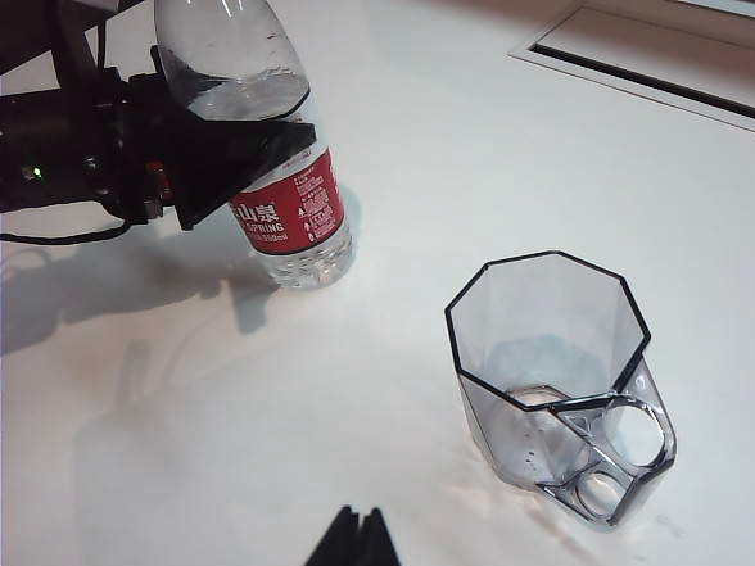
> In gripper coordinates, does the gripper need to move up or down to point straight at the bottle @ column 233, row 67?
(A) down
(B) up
B
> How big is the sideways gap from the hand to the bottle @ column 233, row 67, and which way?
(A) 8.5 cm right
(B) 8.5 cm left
B
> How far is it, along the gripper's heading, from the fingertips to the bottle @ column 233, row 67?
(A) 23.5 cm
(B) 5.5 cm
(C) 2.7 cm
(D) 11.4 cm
A
